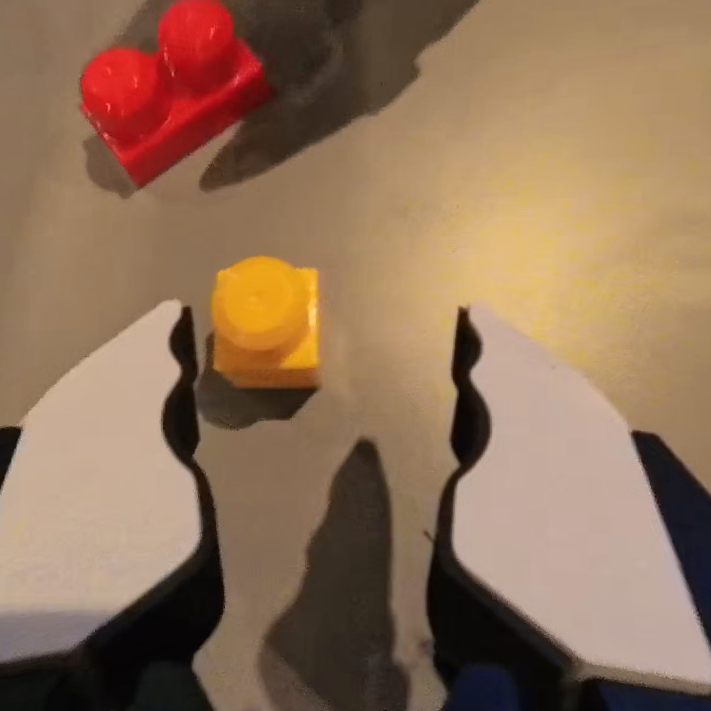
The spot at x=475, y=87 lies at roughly 24 cm from the camera.
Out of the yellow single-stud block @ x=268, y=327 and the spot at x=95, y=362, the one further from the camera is the yellow single-stud block @ x=268, y=327.
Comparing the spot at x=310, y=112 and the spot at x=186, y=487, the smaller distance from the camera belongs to the spot at x=186, y=487.
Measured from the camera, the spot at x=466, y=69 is 24 cm away.
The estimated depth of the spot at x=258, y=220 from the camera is 23 cm.
